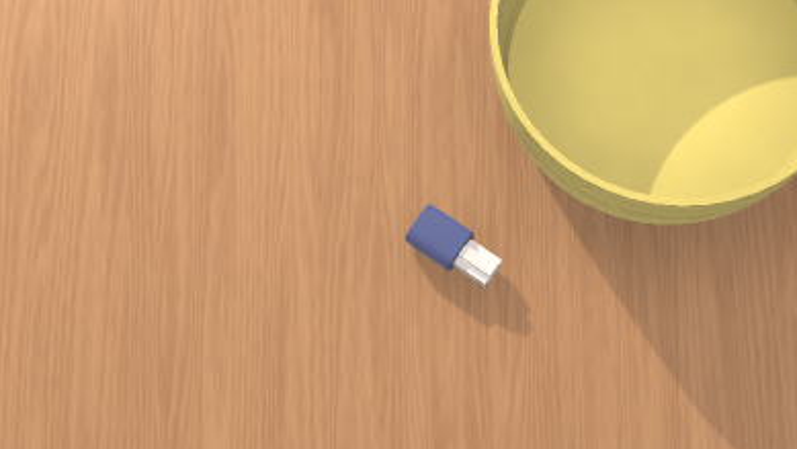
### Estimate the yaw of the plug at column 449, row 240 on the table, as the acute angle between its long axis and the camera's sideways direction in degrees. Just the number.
36

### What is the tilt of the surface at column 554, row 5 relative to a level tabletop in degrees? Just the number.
0

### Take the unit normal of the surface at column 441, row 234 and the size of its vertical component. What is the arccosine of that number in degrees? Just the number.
0

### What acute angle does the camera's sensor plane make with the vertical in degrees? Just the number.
74

